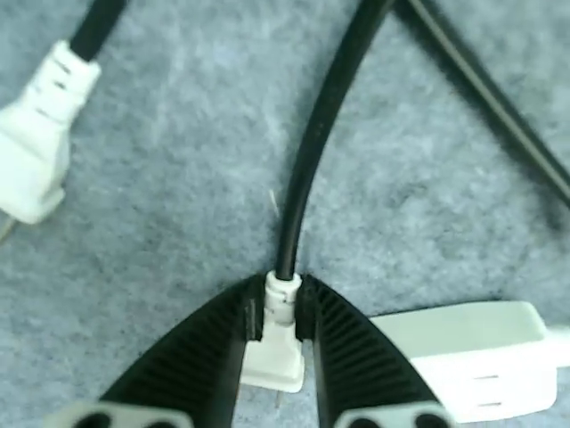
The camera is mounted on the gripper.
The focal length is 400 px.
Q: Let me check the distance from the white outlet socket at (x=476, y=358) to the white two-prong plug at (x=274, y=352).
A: Approximately 0.061 m.
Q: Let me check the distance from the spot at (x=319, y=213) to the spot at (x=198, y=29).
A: Approximately 0.054 m.
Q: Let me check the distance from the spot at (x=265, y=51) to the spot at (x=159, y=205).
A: Approximately 0.052 m.
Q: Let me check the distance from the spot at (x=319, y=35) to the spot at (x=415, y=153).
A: Approximately 0.036 m.
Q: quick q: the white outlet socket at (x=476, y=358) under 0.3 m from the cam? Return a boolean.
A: True
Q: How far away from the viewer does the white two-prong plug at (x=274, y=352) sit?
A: 0.128 m.
